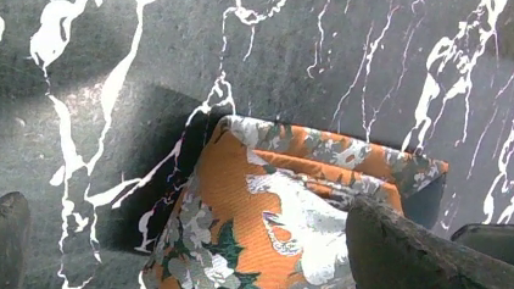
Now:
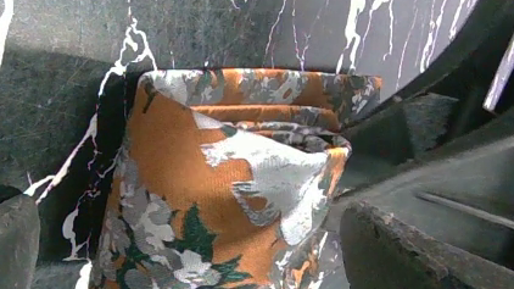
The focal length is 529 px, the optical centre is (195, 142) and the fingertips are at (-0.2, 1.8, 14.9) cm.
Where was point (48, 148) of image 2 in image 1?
[140, 157]
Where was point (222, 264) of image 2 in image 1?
[243, 274]
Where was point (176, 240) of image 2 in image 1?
[211, 244]
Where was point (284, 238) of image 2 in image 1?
[303, 274]
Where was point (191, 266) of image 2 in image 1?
[218, 268]
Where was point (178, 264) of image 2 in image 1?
[209, 263]
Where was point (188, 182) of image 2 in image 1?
[230, 199]
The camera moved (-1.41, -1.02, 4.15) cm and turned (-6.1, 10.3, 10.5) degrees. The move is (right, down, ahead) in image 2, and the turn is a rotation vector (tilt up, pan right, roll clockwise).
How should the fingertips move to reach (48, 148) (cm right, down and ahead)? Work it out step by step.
Match in image 1: (140, 157)
Lens distortion: small
Corrected for the turn = (140, 157) rotated by (6.1, -10.3, -10.5) degrees = (40, 119)
Shift in y = 119 - 148 = -29 px
Pixels from centre = 119 - 142 = -23 px
Depth = (focal length * move down - pixels from centre * move ahead) / shift = (529 * (-1.02) - (-23) * 4.15) / (-29) = (-539.58 - (-95.45)) / (-29) = -444.13 / (-29) = 15.3 cm
Right of the camera = (x - centre x) * depth / focal length = (48 - 195) * 15.3 / 529 = -4.3 cm
Down from the camera = (y - centre y) * depth / focal length = (148 - 142) * 15.3 / 529 = 0.2 cm
From the fingertips = (right, down, depth) - fingertips = (-4.3, 0.2, 15.3) - (-0.2, 1.8, 14.9) = (-4.1, -1.6, 0.4) cm
Between the fingers? maybe
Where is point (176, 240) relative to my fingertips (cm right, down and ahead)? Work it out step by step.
Match in image 1: (211, 244)
Lens distortion: small
Corrected for the turn = (211, 244) rotated by (6.1, -10.3, -10.5) degrees = (129, 191)
Shift in y = 191 - 240 = -49 px
Pixels from centre = 191 - 142 = 49 px
Depth = (focal length * move down - pixels from centre * move ahead) / shift = (529 * (-1.02) - 49 * 4.15) / (-49) = (-539.58 - 203.35) / (-49) = -742.93 / (-49) = 15.2 cm
Right of the camera = (x - centre x) * depth / focal length = (176 - 195) * 15.2 / 529 = -0.5 cm
Down from the camera = (y - centre y) * depth / focal length = (240 - 142) * 15.2 / 529 = 2.8 cm
From the fingertips = (right, down, depth) - fingertips = (-0.5, 2.8, 15.2) - (-0.2, 1.8, 14.9) = (-0.3, 1.0, 0.3) cm
Between the fingers? yes
